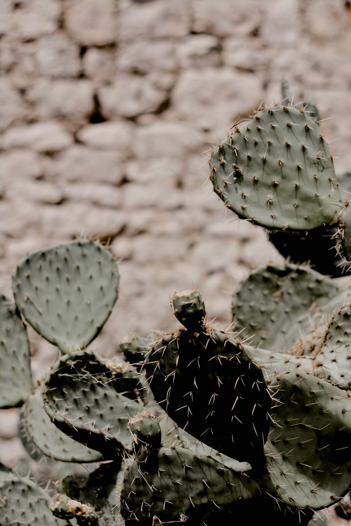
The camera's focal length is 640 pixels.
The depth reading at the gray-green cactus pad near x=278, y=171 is 0.99 m.
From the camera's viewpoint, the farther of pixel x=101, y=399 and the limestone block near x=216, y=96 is the limestone block near x=216, y=96.
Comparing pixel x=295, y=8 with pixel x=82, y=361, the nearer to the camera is pixel x=82, y=361.
